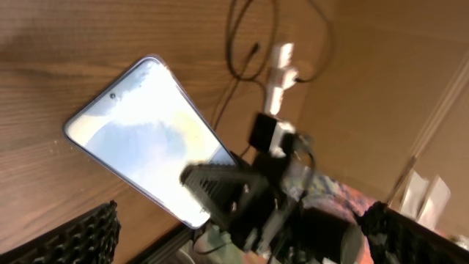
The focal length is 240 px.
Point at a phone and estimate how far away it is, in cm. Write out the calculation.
Position in the image: (141, 129)
Opposite edges: (125, 180), (201, 116)
Size in pixels = sqrt((201 - 125)^2 + (180 - 116)^2) = 99 px
Real size ≈ 7.4 cm
Depth = focal length * real size / size in pixels = 240 * 7.4 / 99 = 17.9 cm
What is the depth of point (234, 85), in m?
0.500
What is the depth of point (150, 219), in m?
0.446
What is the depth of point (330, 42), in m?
0.894
